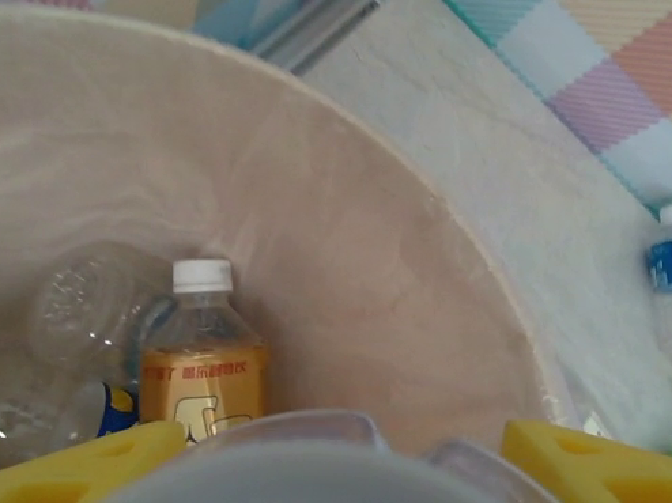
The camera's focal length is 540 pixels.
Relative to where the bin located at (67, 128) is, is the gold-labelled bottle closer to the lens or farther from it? farther
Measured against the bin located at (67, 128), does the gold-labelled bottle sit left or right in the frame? right
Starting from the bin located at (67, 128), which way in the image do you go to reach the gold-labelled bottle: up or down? down
